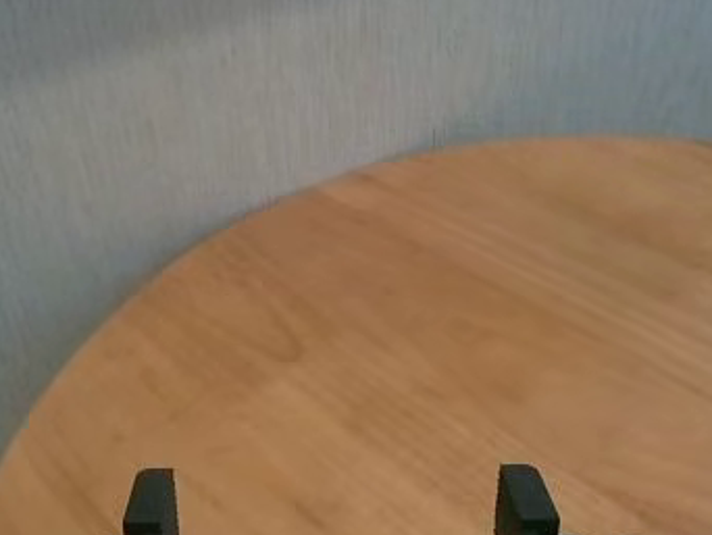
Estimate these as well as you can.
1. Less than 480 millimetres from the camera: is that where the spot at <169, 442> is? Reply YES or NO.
YES
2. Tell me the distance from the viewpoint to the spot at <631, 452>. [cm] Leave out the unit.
35.6
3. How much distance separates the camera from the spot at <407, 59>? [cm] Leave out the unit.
51.0
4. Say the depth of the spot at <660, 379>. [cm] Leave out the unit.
38.7
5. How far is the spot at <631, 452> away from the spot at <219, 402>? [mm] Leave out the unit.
184
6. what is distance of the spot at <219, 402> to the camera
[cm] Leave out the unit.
38.3
